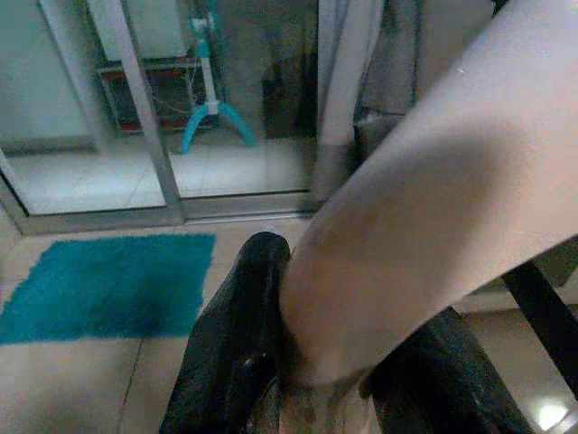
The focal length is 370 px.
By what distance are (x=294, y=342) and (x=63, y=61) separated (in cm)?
110.9

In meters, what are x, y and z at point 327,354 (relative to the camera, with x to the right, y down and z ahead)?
(0.006, 0.024, 0.063)

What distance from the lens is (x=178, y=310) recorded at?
850 millimetres

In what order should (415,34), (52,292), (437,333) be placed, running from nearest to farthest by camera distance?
(437,333) → (415,34) → (52,292)

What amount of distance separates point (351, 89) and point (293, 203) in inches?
15.17

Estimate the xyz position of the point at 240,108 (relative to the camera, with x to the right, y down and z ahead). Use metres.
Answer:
(-0.127, -0.278, 0.944)

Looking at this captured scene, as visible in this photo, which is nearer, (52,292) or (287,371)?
(287,371)

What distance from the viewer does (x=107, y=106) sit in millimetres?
985

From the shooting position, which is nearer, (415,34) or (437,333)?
(437,333)

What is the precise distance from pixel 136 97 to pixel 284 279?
2.948 ft

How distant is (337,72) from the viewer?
734 mm

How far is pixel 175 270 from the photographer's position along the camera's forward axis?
0.930 metres

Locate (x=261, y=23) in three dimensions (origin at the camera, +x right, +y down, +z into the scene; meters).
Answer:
(-0.064, -0.437, 0.827)

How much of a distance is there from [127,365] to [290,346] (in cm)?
84.8

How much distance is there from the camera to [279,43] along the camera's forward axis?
2.796ft

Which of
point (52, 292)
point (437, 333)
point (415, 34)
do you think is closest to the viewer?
point (437, 333)

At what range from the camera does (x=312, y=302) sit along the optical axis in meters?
0.062

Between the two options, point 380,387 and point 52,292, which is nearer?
point 380,387

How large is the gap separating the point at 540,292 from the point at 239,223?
0.819 meters

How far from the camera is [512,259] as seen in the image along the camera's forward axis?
0.063 metres

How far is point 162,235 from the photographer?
1021mm

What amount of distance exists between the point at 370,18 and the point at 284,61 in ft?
0.852

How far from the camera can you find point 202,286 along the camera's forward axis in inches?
35.11
